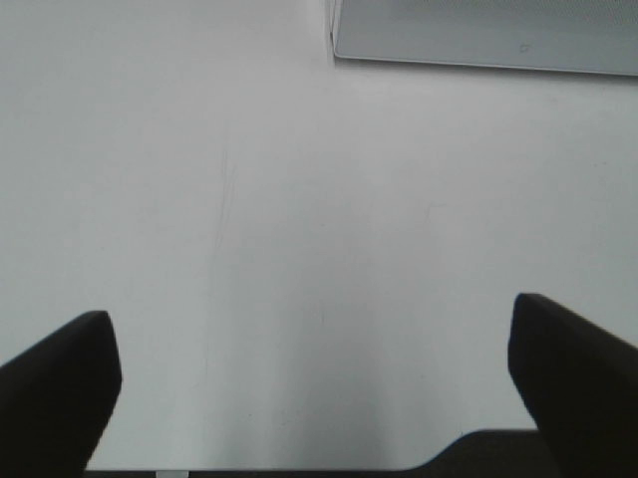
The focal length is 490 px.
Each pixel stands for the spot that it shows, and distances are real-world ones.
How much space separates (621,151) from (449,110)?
15.5 cm

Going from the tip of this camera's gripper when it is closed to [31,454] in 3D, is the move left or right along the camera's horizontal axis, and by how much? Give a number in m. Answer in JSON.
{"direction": "left", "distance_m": 0.050}

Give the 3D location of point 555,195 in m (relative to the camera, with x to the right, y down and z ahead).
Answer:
(0.200, -0.018, 0.415)

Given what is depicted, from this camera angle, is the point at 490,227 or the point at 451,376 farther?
the point at 490,227

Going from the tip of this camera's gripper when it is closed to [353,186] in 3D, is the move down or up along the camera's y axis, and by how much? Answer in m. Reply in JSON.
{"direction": "up", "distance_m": 0.057}

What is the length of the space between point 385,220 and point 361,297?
0.069 metres

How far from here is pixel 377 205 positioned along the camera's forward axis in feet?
1.317

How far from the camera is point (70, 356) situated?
9.9cm

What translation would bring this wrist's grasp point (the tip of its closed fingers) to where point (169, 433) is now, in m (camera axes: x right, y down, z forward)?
(-0.093, 0.105, 0.191)

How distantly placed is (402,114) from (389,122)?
0.053ft

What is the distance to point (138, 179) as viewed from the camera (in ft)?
1.308

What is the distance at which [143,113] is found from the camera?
430 mm

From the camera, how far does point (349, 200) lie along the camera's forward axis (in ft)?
1.318

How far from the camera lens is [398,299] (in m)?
0.364

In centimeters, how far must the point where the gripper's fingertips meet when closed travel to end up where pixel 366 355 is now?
23.4

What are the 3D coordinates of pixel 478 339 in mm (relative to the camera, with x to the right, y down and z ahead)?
(116, 87, 354)

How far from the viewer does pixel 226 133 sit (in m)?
0.425

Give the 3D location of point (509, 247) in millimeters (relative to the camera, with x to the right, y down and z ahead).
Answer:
(152, 24, 390)

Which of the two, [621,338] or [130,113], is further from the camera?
[130,113]

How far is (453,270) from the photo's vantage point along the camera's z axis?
0.379 meters

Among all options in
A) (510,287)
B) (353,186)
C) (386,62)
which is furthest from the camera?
(386,62)

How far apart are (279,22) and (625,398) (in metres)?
0.475

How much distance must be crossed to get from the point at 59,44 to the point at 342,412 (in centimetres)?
40.8

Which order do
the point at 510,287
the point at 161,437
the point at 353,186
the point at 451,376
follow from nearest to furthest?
the point at 161,437 → the point at 451,376 → the point at 510,287 → the point at 353,186

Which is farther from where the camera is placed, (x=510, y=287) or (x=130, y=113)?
(x=130, y=113)

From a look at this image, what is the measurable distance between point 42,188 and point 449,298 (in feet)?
1.066

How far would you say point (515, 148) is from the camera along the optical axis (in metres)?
0.436
